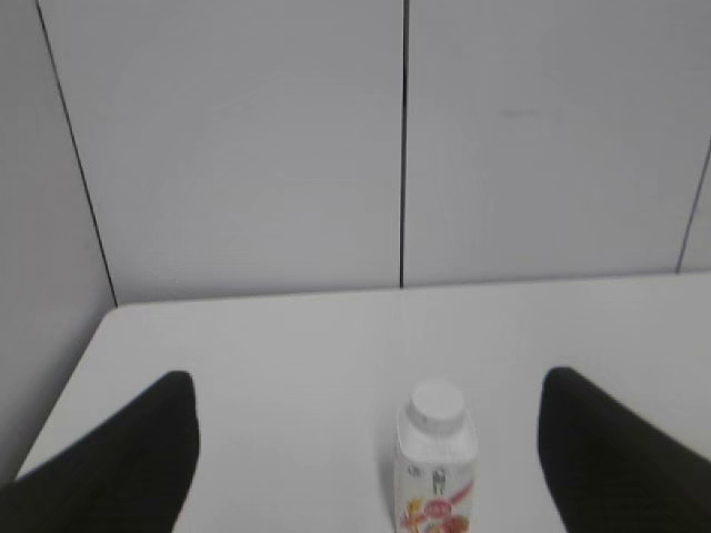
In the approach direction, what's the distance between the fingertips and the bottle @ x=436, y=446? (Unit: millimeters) 180 millimeters
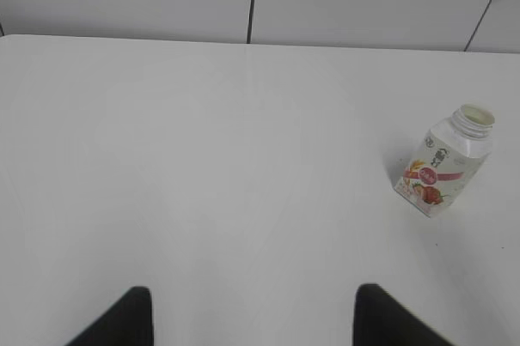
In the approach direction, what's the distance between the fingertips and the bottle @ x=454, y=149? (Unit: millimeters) 284 millimeters
